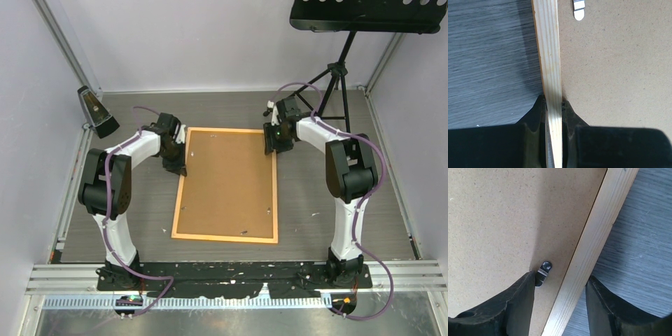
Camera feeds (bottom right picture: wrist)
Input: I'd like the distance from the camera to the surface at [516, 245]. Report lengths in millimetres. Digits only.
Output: 139
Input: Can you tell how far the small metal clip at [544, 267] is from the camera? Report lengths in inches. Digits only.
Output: 5.6
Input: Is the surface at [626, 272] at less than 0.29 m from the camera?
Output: yes
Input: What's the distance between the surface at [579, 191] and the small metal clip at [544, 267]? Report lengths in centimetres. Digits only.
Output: 5.6
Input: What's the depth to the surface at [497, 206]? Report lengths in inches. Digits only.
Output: 5.1
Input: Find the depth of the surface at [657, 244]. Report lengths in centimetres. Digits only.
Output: 13.4
